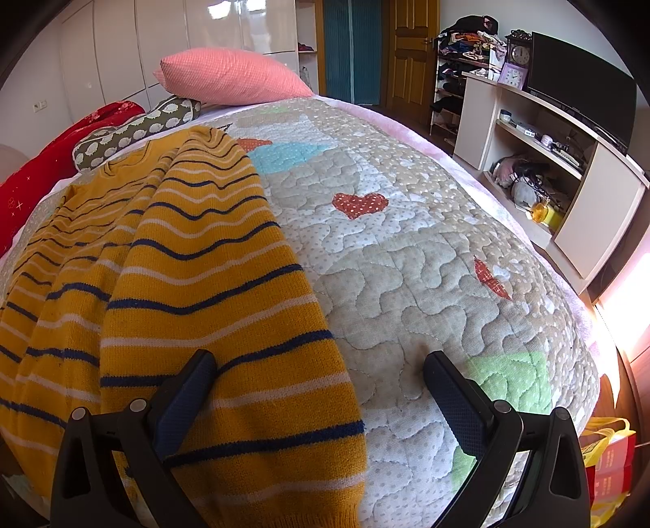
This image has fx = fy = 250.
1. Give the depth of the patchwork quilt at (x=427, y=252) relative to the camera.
14.7 centimeters.
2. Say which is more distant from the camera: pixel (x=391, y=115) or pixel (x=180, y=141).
Pixel (x=391, y=115).
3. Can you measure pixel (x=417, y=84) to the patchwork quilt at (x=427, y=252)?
267.0 centimeters.
